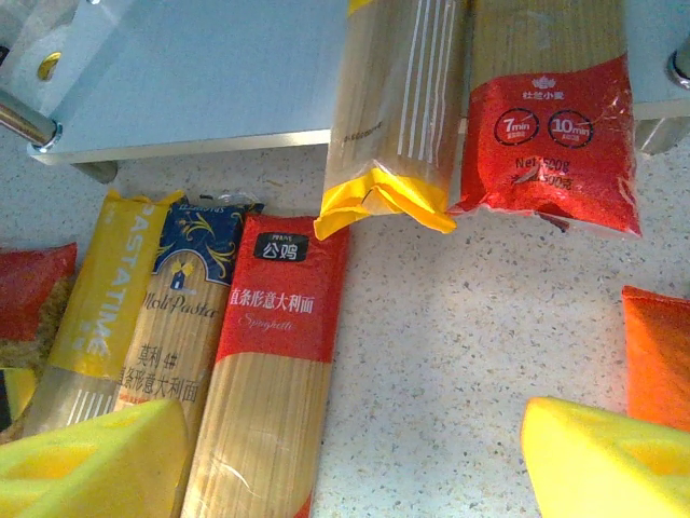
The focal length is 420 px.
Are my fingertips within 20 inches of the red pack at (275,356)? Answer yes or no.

yes

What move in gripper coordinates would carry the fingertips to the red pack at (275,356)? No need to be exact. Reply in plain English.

Shift 2 inches left, 4 inches down and 6 inches forward.

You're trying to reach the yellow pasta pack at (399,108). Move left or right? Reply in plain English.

Hmm, right.

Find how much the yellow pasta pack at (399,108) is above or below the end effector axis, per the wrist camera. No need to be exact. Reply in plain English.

Roughly 2 inches up.

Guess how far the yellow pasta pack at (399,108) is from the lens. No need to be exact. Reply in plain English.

I'd estimate 9 inches.

